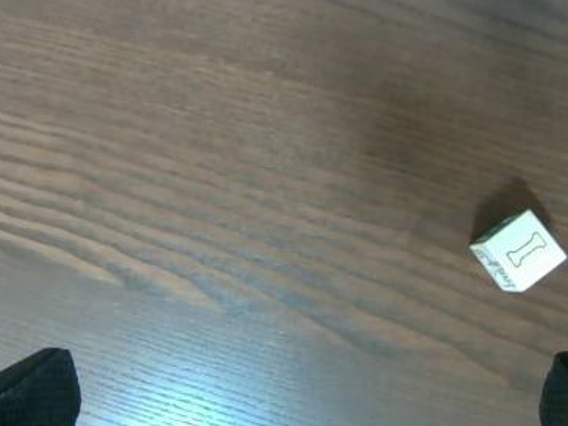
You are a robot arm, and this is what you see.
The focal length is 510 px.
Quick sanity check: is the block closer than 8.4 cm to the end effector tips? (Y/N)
N
